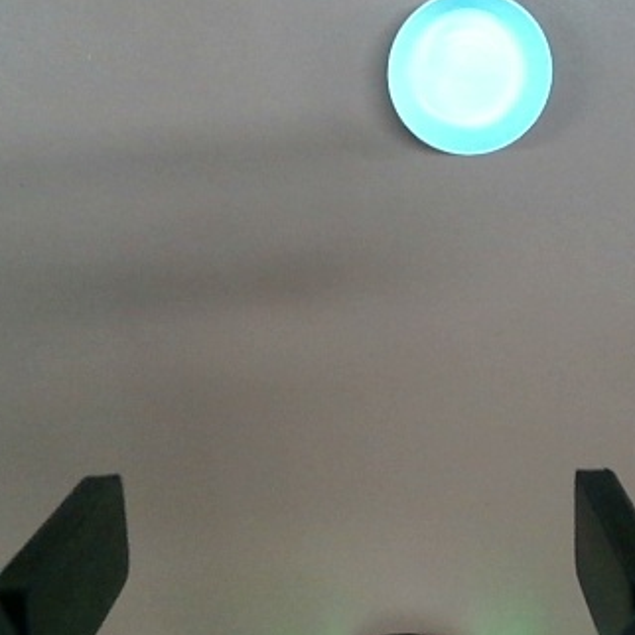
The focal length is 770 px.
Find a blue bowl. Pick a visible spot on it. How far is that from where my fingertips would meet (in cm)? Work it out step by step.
Where the fingertips would meet: pixel (351, 484), depth ≈ 16.4 cm
Blue bowl: pixel (468, 64), depth ≈ 59.2 cm
Ahead = object depth - fingertip depth = 59.2 - 16.4 = 42.8 cm
Right of the fingertips ≈ 6.3 cm
Down from the fingertips ≈ -17.0 cm
Distance = √(ahead² + right² + down²) = √(42.8² + 6.3² + (-17.0)²) = 46.5 cm
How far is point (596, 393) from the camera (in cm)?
65.4
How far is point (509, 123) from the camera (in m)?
0.586
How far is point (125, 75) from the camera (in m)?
0.604
